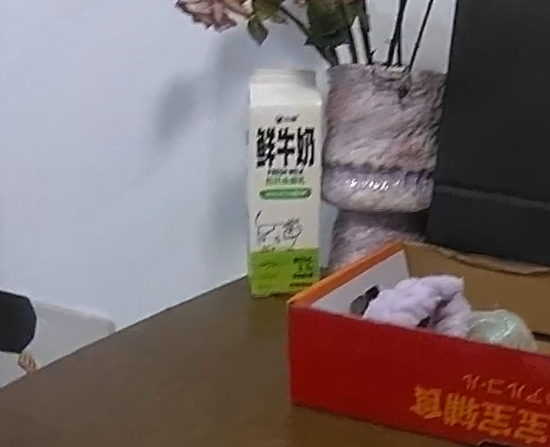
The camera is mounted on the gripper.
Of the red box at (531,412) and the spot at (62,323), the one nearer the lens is the red box at (531,412).
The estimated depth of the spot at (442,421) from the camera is 36 centimeters.
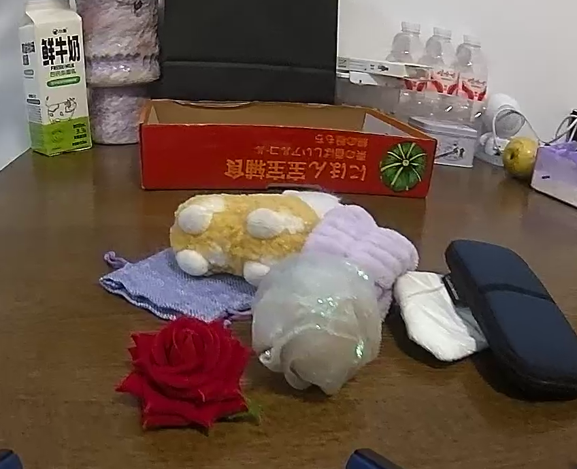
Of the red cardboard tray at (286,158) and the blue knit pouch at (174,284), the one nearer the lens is the blue knit pouch.
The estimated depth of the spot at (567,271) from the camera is 45 centimeters.
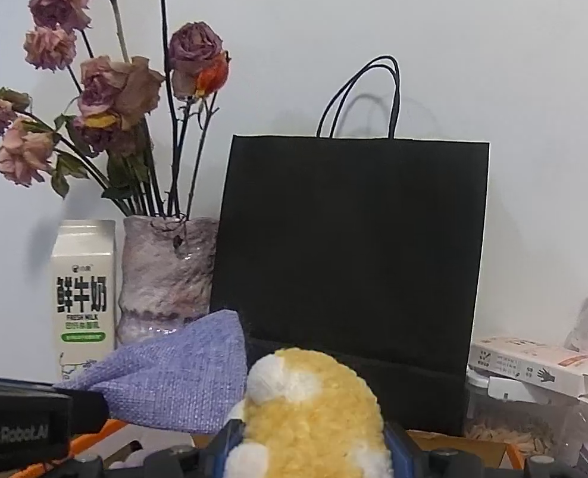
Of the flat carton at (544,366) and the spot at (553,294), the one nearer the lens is the flat carton at (544,366).
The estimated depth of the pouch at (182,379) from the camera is 19 centimeters.
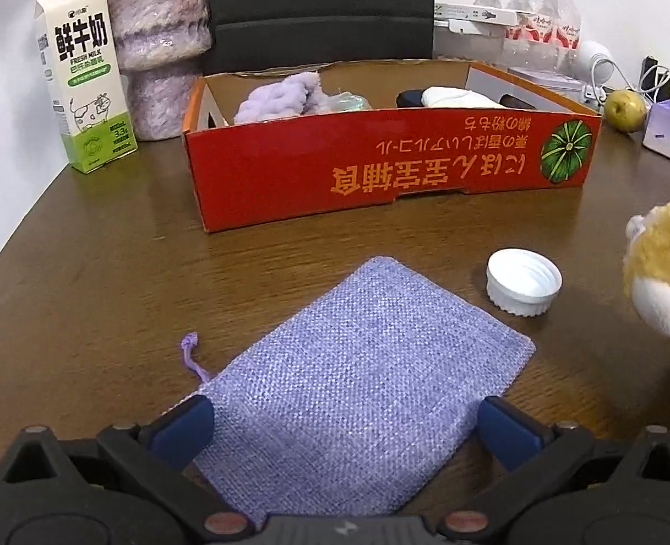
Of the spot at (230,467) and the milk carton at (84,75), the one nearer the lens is the spot at (230,467).
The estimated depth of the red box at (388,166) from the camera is 27 centimeters.
